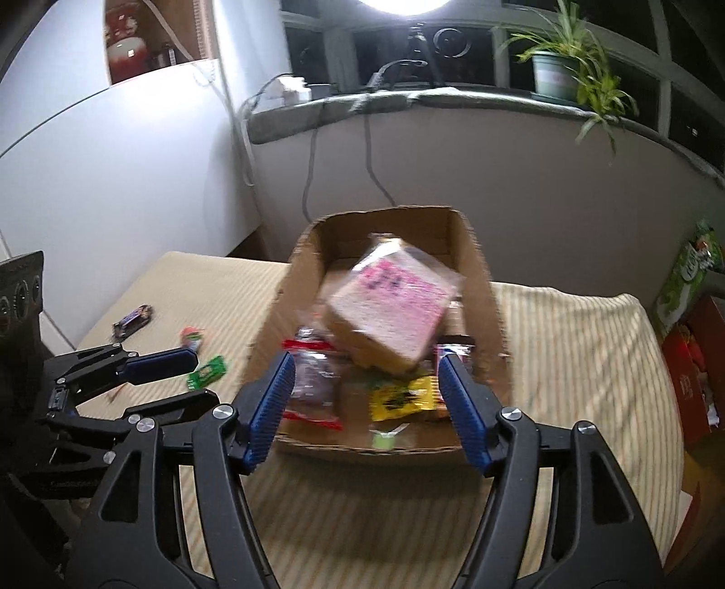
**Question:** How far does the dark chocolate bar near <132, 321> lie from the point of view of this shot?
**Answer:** About 30.5 cm from the camera.

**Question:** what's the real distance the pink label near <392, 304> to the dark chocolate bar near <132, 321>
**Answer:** About 37.5 cm apart.

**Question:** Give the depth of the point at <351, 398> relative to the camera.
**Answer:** 20.8 cm, roughly.

